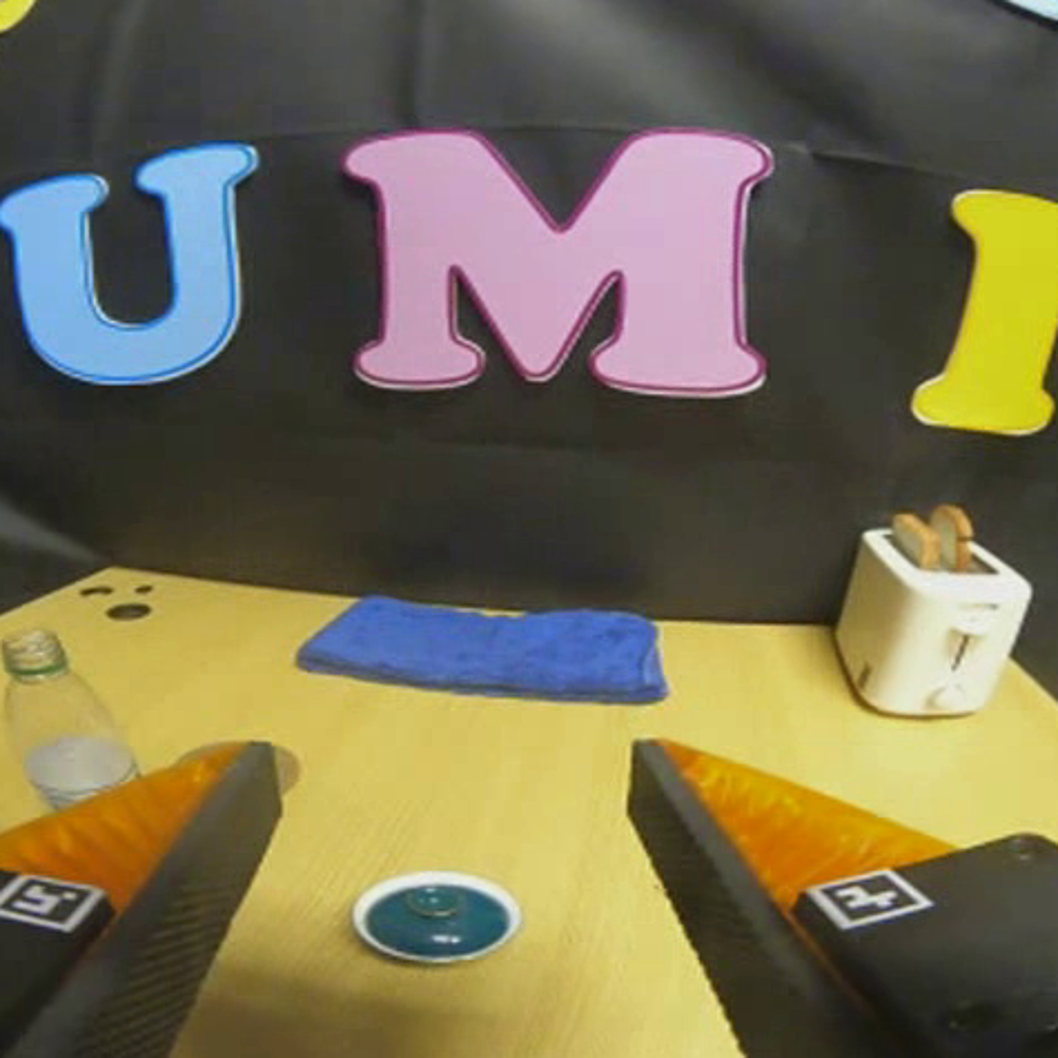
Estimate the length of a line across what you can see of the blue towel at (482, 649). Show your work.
Actual size ≈ 34.7 cm
Endpoints: (313, 639), (658, 660)
Apparent size = √((658 − 313)² + (660 − 639)²) = 346 px
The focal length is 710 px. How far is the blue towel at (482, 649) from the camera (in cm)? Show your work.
Depth = focal length × actual size ÷ apparent size = 710 × 34.7 ÷ 346 = 71.2 cm
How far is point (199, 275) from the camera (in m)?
0.685
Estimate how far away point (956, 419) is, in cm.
59.4
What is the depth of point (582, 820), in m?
0.451
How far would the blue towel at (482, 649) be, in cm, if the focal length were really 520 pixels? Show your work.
Depth = focal length × actual size ÷ apparent size = 520 × 34.7 ÷ 346 = 52.2 cm
